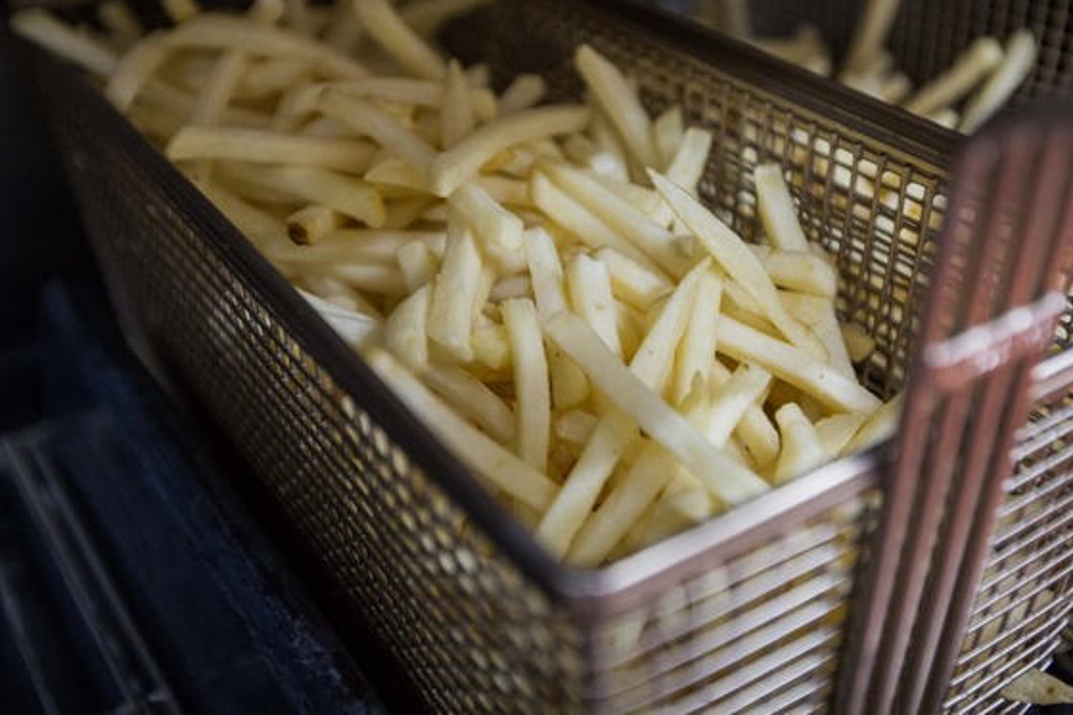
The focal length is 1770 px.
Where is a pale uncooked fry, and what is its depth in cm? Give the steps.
Pixel: (617, 420)
Edge pixels: (548, 547), (706, 263)
Size in pixels = √((706 - 548)² + (547 - 263)²) = 325 px
Actual size ≈ 7.3 cm
Distance = focal length · actual size / size in pixels = 1770 · 7.3 / 325 = 39.8 cm
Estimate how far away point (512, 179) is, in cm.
53.6
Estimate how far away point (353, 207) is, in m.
0.507
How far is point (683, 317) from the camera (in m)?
0.431
